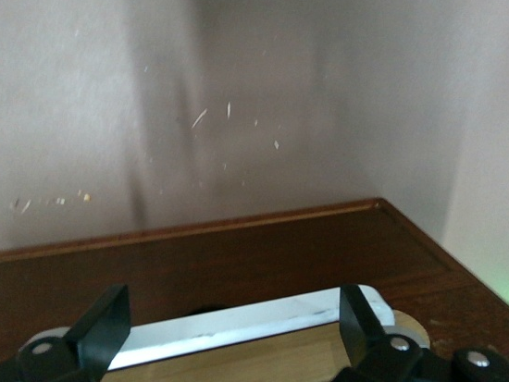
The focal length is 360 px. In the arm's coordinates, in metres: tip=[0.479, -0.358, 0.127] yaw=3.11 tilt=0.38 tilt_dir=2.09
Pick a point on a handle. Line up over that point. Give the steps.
Handle: pixel (236, 327)
Where the gripper would land: (208, 176)
Error right in the picture ≈ -0.001 m
Error up in the picture ≈ -0.013 m
Picture right, in the arm's axes = (cos(yaw), sin(yaw)) = (cos(3.11), sin(3.11)) = (-1.000, 0.032)
Picture up, in the arm's axes = (-sin(yaw), cos(yaw)) = (-0.032, -1.000)
Move = error right × picture right + error up × picture up = -0.001 × (-1.000, 0.032) + (-0.013) × (-0.032, -1.000) = (0.001, 0.013) m
Goal = tip + move = (0.479, -0.358) + (0.001, 0.013) = (0.480, -0.345) m
Length of the move = √(0.001² + 0.013²) = 0.013 m
Lined up before the move (within 0.02 m)? 0.013 < 0.02, so yes
